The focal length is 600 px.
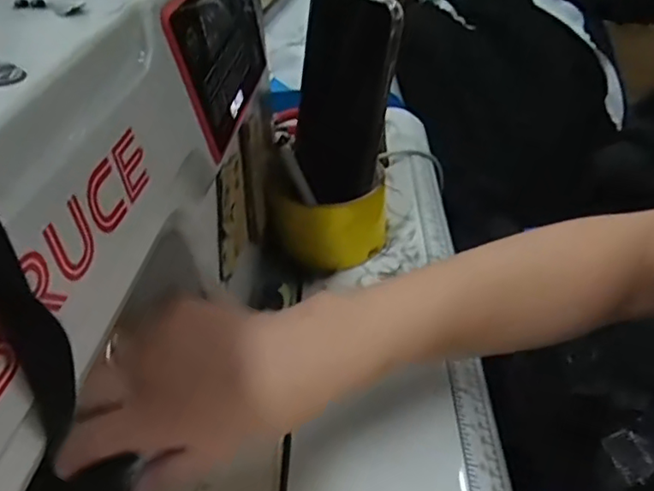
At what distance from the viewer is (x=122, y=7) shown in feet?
0.73

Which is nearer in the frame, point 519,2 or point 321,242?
point 321,242

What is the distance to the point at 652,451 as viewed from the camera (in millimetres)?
541

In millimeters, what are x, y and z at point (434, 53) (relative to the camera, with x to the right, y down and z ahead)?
(197, -352, 1122)

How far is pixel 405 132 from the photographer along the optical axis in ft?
2.00

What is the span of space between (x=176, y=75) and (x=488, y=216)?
839mm

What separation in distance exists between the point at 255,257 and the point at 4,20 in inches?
8.90

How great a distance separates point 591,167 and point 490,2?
35.9 cm

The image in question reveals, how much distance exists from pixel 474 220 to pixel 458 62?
0.30 meters

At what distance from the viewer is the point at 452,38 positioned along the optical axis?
3.739ft

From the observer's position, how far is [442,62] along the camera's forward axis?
3.672 ft

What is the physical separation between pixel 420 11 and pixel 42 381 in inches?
44.59

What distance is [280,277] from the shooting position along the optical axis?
438 mm

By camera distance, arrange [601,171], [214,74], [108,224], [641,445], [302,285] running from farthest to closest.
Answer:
[601,171], [641,445], [302,285], [214,74], [108,224]

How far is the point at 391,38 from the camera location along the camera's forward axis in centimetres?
37.2

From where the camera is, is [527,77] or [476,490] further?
[527,77]

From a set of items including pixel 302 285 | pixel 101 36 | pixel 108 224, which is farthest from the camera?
pixel 302 285

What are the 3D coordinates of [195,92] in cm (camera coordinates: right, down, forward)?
(-5.8, -6.8, 26.7)

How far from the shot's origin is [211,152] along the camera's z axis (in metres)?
0.29

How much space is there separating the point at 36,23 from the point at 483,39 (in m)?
1.03

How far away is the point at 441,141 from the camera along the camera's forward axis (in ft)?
3.43

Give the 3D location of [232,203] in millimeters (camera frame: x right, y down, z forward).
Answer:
(-54, -24, 345)

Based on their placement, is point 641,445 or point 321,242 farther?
point 641,445
